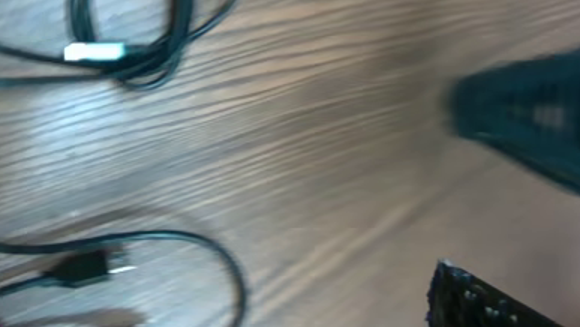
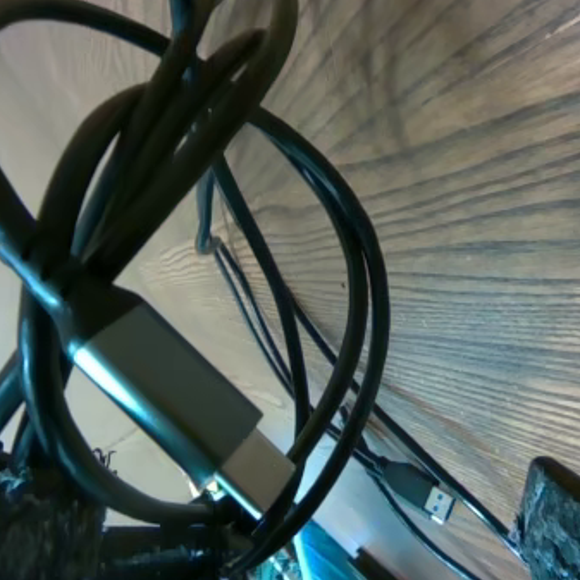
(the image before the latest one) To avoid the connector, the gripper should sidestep right.
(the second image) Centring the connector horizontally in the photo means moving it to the left.
